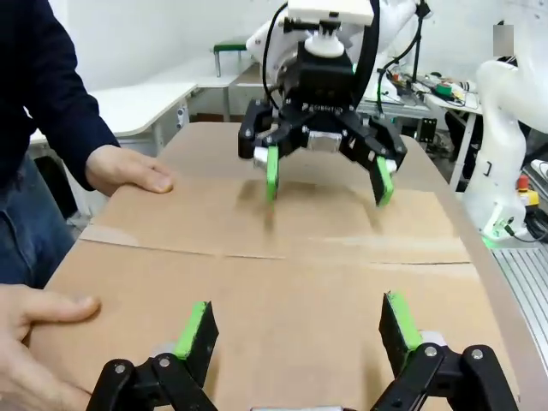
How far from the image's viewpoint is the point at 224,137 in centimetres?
68.0

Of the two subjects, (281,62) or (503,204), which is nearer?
(281,62)

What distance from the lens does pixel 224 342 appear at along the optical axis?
176 millimetres

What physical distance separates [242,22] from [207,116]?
0.982 m

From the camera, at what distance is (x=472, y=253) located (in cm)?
38.1

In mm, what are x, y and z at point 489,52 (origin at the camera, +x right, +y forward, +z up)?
(2378, 2526, 1742)

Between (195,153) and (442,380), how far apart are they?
1.956 feet

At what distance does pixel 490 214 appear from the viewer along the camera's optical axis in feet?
1.968

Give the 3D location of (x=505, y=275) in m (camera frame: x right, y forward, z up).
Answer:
(0.498, 0.528, -0.140)

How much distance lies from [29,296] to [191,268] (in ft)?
0.420

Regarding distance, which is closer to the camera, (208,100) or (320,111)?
(320,111)

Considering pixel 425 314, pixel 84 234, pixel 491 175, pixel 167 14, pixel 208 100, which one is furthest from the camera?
pixel 208 100

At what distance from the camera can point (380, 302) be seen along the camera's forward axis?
0.659 feet

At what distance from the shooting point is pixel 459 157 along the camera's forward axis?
1.609m

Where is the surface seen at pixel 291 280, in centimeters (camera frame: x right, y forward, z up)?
(1.2, 21.7, -5.0)

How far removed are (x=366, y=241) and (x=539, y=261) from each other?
0.647 meters

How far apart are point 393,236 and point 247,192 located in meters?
0.144

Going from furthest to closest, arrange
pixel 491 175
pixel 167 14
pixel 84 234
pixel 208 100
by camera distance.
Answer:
pixel 208 100 > pixel 167 14 > pixel 491 175 > pixel 84 234

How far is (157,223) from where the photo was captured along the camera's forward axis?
26.5 cm

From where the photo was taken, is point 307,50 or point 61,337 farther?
point 307,50

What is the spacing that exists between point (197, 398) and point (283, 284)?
5.27 inches

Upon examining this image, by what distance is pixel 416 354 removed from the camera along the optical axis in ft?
0.308

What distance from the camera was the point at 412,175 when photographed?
0.559 meters
